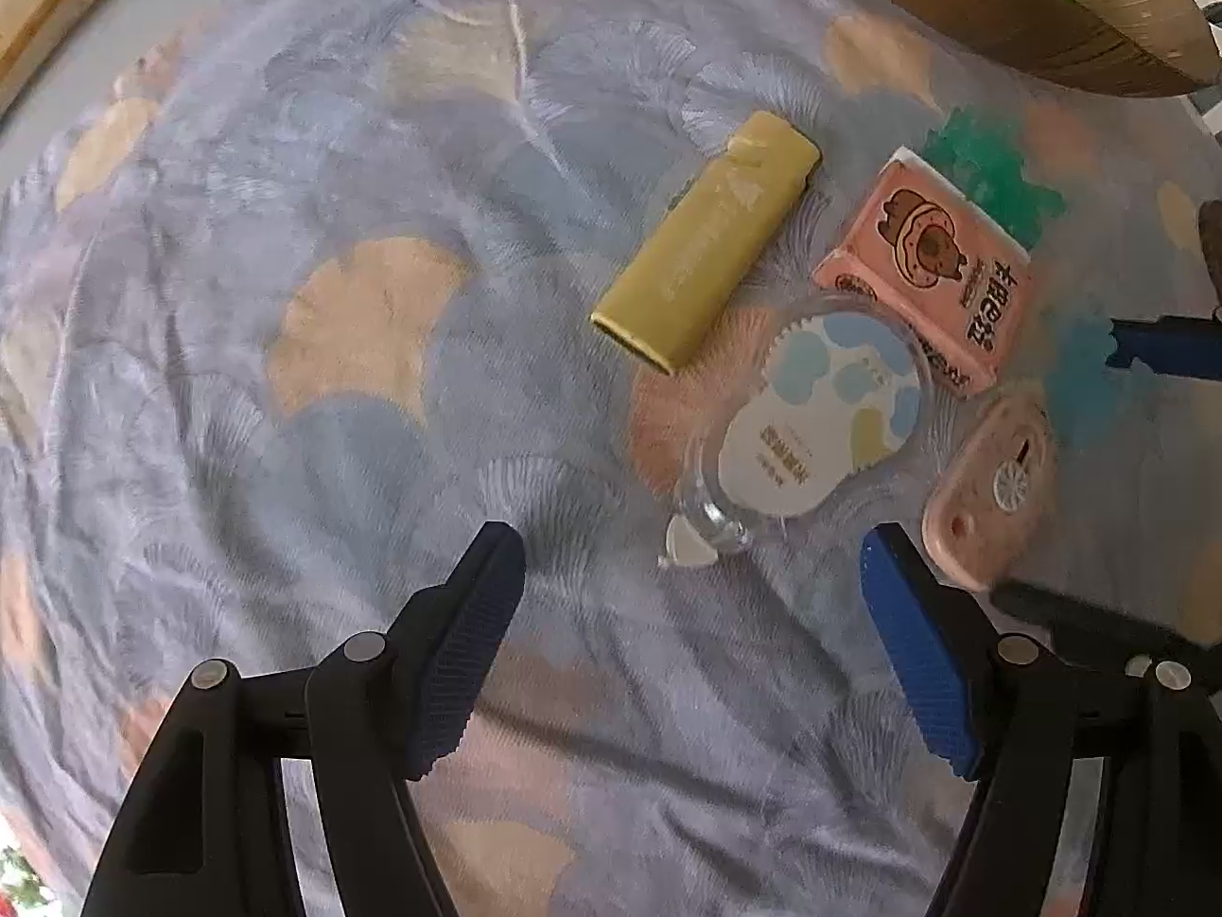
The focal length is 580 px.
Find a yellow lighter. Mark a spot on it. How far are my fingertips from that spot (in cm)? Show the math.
Where the fingertips would meet: pixel (685, 530), depth ~ 13.1 cm
Yellow lighter: pixel (664, 305), depth ~ 13.0 cm
Forward = object depth - fingertip depth = 13.0 - 13.1 = -0.1 cm
Right of the fingertips ~ -0.5 cm
Down from the fingertips ~ -5.1 cm
Total distance = sqrt(forward**2 + right**2 + down**2) = sqrt((-0.1)**2 + (-0.5)**2 + (-5.1)**2) = 5.1 cm
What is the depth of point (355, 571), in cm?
11.2
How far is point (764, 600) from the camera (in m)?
0.129
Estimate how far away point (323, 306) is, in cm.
12.4
